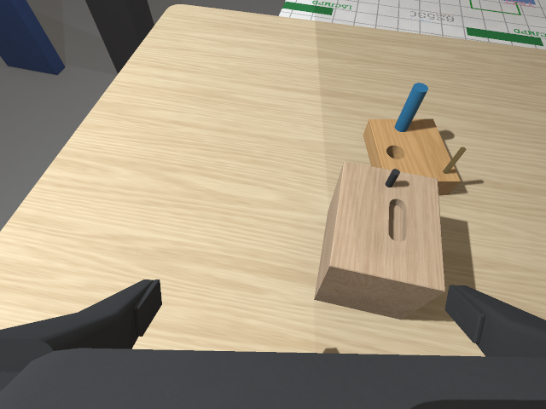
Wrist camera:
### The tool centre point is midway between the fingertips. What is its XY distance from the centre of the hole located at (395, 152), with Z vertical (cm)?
17.7 centimeters

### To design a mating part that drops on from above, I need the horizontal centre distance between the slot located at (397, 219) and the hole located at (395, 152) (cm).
9.7 centimeters

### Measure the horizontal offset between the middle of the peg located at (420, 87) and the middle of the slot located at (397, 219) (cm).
12.9 centimeters

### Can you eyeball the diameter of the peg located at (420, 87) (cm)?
1.2 centimeters

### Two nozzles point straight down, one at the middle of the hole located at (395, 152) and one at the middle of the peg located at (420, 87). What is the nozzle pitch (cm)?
3.2 centimeters

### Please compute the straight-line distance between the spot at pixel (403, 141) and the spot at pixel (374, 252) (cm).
14.5 centimeters

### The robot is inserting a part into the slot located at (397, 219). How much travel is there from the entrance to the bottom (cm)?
0.6 centimeters

